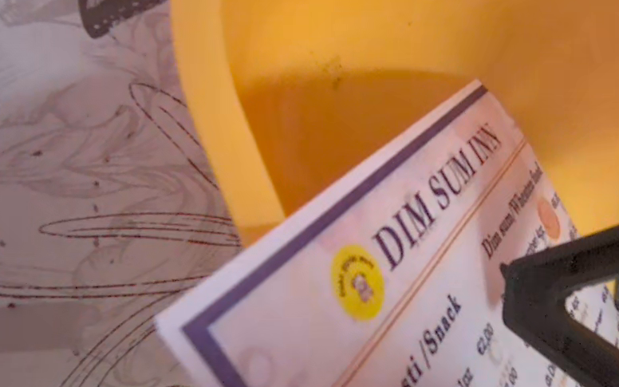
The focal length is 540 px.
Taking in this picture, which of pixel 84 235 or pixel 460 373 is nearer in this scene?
pixel 460 373

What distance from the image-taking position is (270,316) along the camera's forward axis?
0.282ft

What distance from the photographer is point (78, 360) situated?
6.10 inches

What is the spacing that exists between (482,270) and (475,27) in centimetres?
9.0

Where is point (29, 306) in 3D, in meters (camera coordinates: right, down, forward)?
(-0.067, 0.027, 0.155)

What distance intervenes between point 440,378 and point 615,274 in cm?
4.0

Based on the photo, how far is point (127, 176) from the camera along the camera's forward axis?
16.3 cm

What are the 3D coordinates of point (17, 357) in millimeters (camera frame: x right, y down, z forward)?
(-69, 39, 153)

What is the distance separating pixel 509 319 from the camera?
11.4cm

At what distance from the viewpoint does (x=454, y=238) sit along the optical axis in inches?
4.82

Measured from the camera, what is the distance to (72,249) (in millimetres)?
158

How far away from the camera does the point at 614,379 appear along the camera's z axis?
9.1cm

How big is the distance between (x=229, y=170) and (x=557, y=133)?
13.3 cm

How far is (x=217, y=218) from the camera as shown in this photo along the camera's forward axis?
164 mm

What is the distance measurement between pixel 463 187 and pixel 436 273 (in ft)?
0.096

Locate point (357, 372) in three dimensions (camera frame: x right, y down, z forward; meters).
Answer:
(0.009, 0.029, 0.092)

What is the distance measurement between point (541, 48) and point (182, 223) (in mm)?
131

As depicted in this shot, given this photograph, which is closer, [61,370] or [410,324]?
[410,324]

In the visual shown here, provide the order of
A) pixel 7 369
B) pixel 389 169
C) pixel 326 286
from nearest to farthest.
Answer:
pixel 326 286 < pixel 389 169 < pixel 7 369

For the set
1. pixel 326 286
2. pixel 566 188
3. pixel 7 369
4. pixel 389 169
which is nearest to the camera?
pixel 326 286

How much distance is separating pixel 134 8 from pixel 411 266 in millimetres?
109

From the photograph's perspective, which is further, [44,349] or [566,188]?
[566,188]

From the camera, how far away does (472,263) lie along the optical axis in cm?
12.3
